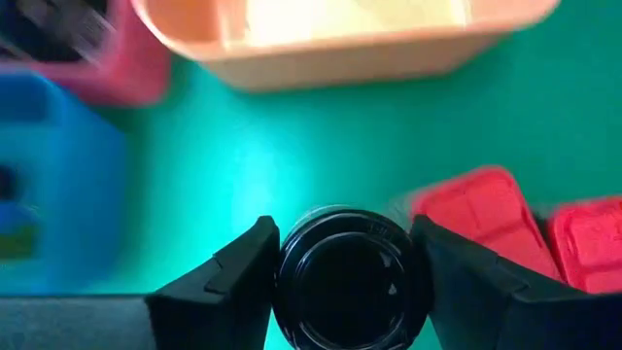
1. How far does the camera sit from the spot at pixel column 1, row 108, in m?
Approximately 0.197 metres
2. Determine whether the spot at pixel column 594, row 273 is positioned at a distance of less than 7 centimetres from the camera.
No
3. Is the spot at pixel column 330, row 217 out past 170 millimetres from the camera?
No
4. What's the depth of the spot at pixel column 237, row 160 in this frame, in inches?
Approximately 8.8 inches
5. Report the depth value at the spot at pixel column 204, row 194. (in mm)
Approximately 220 millimetres
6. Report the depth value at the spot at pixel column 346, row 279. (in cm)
Approximately 9.1 centimetres
